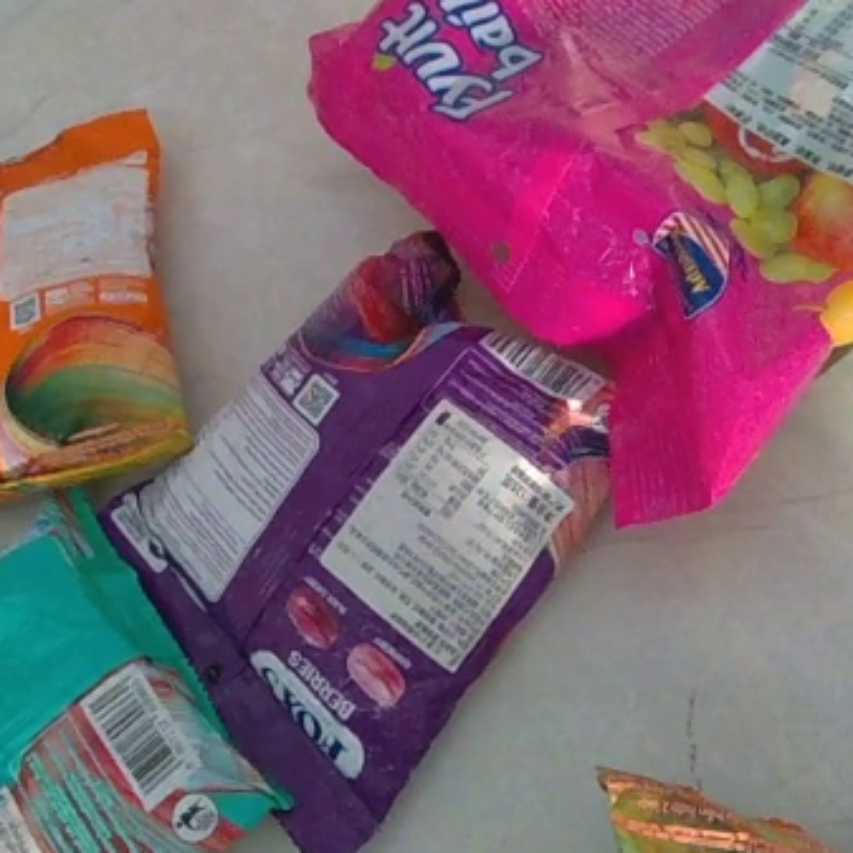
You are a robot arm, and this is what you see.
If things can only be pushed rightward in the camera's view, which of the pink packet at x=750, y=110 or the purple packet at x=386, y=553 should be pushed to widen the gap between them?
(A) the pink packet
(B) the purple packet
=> A
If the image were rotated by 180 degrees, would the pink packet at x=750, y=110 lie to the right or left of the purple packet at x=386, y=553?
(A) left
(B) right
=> A
